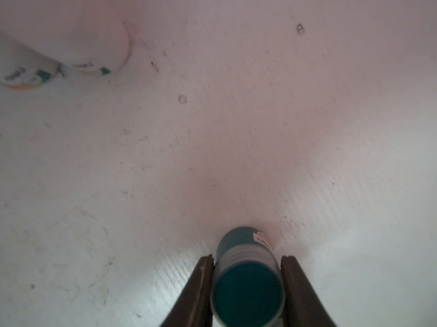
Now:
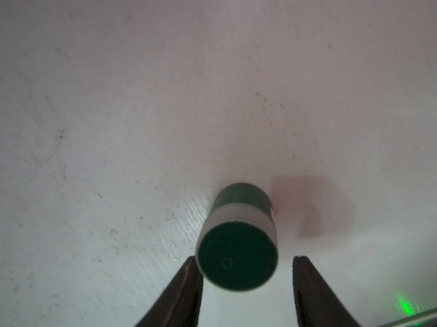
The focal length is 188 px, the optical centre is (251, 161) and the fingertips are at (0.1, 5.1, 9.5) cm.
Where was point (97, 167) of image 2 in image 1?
[141, 287]
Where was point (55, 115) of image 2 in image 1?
[109, 244]
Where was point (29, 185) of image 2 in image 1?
[62, 315]
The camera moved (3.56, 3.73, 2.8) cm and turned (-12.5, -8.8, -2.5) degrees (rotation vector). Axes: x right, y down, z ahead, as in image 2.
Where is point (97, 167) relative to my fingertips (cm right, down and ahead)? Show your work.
Same point in image 1: (141, 287)
Lens distortion: small
Without the rotation = (141, 287) rotated by (12.5, 8.8, 2.5) degrees = (182, 225)
Shift in x = 182 − 97 = 85 px
Pixels from centre = 182 − 251 = -69 px
Depth = (focal length × move right − pixels from centre × move ahead) / shift = (188 × 3.56 − (-69) × 2.8) / 85 = (669.28 − (-193.2)) / 85 = 862.48 / 85 = 10.1 cm
Right of the camera = (x − centre x) × depth / focal length = (97 − 251) × 10.1 / 188 = -8.3 cm
Down from the camera = (y − centre y) × depth / focal length = (167 − 161) × 10.1 / 188 = 0.3 cm
Offset = (right, down, depth) − fingertips = (-8.3, 0.3, 10.1) − (0.1, 5.1, 9.5) = (-8.4, -4.8, 0.6) cm
Would the fingertips close on that exact spot? no
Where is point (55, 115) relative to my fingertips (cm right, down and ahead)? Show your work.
Same point in image 1: (109, 244)
Lens distortion: small
Without the rotation = (109, 244) rotated by (12.5, 8.8, 2.5) degrees = (155, 189)
Shift in x = 155 − 55 = 100 px
Pixels from centre = 155 − 251 = -96 px
Depth = (focal length × move right − pixels from centre × move ahead) / shift = (188 × 3.56 − (-96) × 2.8) / 100 = (669.28 − (-268.8)) / 100 = 938.08 / 100 = 9.4 cm
Right of the camera ≈ -9.8 cm
Down from the camera ≈ -2.1 cm
Offset = (right, down, depth) − fingertips = (-9.8, -2.1, 9.4) − (0.1, 5.1, 9.5) = (-9.9, -7.2, -0.1) cm
Would the fingertips close on that exact spot? no
